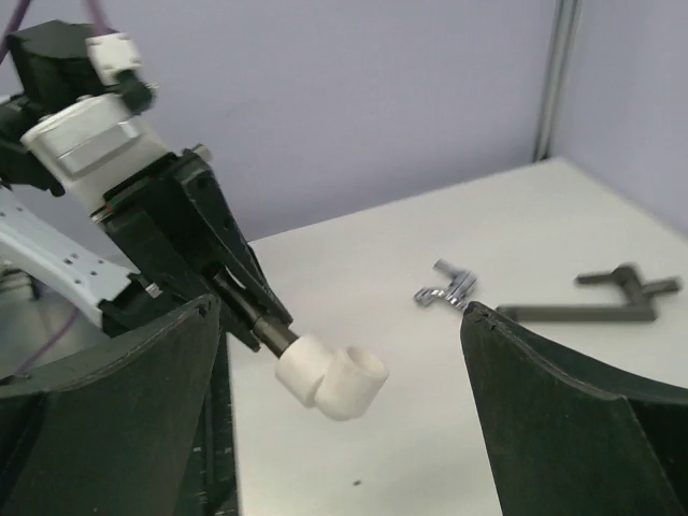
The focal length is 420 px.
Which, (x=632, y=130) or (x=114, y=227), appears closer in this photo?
(x=114, y=227)

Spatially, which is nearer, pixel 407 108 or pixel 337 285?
pixel 337 285

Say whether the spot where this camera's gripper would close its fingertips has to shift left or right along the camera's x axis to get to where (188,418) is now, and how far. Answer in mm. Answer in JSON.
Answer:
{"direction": "left", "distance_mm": 43}

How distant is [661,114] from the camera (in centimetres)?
61.7

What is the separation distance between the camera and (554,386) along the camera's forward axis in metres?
0.083

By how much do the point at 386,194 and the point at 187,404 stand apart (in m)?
0.784

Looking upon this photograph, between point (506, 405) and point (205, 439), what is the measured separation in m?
0.477

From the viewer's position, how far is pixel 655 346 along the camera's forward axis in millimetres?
499

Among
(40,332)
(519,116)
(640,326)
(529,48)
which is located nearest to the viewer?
(640,326)

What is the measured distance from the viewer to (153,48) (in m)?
0.615

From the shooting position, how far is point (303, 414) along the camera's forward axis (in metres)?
0.500

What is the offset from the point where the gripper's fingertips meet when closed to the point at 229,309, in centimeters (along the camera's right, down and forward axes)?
(-7.2, 1.5, 12.3)

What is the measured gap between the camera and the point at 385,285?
0.641 metres

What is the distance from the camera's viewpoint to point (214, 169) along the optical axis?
2.472 ft

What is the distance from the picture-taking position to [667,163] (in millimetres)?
632

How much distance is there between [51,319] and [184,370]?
72.8 centimetres

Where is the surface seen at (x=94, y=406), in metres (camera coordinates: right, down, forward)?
(-0.046, 0.027, 0.076)

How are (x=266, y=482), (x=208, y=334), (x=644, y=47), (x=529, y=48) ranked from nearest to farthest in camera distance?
(x=208, y=334) → (x=266, y=482) → (x=644, y=47) → (x=529, y=48)

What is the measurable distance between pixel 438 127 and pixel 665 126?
1.175ft

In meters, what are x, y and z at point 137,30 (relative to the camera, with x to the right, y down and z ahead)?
(-0.299, -0.325, 0.597)

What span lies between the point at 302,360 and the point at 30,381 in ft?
0.596

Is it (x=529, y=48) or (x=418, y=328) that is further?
(x=529, y=48)

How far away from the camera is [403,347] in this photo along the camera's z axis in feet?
1.807

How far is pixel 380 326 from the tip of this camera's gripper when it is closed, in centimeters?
44.3

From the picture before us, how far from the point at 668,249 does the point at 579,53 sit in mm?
373

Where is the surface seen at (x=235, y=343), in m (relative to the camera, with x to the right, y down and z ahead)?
(-0.156, 0.123, 0.599)

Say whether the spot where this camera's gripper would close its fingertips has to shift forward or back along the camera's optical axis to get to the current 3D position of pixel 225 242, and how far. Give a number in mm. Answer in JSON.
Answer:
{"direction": "forward", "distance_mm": 120}
